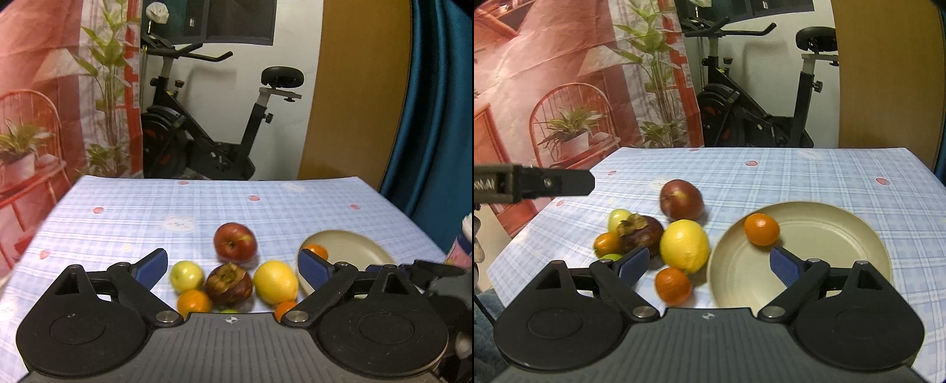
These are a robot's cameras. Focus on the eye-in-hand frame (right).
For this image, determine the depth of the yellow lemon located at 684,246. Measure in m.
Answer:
0.215 m
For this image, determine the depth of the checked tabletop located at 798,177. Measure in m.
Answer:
0.360 m
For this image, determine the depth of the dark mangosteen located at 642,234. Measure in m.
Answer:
0.238 m
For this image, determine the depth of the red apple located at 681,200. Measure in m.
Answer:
0.284 m
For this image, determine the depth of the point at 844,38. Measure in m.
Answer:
0.367 m
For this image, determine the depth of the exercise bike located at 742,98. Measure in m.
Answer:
1.084 m
